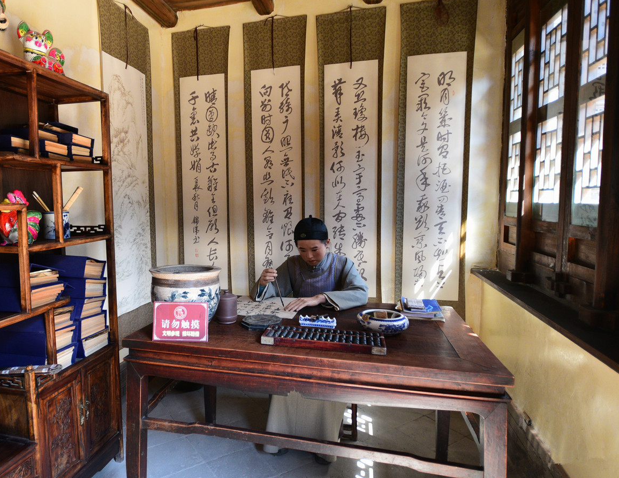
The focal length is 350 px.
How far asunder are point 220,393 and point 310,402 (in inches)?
49.0

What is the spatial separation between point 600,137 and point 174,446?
2.94 meters

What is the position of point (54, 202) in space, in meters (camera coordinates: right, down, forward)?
(-1.23, -0.18, 1.66)

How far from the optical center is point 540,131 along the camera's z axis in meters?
2.29

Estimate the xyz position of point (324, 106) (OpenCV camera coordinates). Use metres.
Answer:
(0.14, -1.19, 3.11)

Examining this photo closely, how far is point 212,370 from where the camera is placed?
57.7 inches

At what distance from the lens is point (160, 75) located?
11.3 ft

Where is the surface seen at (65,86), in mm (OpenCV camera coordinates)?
(-1327, -829, 1871)

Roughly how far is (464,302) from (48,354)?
2952 millimetres

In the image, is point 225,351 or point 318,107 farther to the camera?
point 318,107

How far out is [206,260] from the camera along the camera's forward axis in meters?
3.50

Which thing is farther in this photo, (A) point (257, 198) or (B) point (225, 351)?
(A) point (257, 198)

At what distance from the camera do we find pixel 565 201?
73.4 inches

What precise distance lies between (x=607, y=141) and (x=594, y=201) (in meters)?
0.32

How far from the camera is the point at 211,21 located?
3.30m

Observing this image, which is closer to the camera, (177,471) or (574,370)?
(574,370)

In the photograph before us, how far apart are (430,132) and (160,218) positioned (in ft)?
8.71

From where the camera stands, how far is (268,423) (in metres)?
2.15

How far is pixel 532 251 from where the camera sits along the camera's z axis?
237 centimetres

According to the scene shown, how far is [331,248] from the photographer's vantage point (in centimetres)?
318

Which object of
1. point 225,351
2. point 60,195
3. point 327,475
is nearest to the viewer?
point 225,351

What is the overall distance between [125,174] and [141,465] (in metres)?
2.22

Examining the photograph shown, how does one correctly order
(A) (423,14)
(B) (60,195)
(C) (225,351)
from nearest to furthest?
1. (C) (225,351)
2. (B) (60,195)
3. (A) (423,14)
